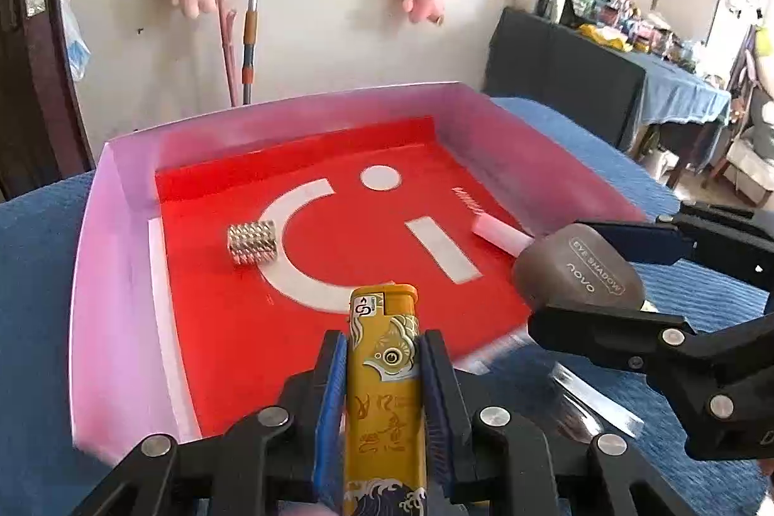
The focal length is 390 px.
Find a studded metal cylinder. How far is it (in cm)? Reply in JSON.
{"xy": [251, 243], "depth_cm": 23.0}
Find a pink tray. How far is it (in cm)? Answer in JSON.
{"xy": [116, 245], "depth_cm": 20.7}
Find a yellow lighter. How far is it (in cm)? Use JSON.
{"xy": [384, 408], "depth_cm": 10.4}
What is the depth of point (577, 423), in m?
0.161
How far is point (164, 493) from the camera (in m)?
0.051
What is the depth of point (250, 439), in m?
0.068
